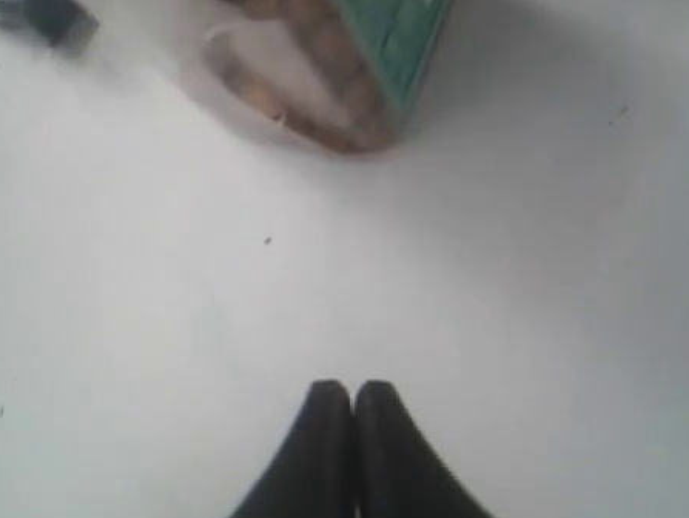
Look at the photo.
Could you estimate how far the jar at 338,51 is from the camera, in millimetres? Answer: 228
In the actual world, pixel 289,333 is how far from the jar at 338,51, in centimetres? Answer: 12.2
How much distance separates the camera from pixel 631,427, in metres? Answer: 0.264
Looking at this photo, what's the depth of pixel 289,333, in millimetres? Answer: 305
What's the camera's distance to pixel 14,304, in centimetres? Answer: 34.1
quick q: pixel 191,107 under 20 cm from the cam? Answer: No.
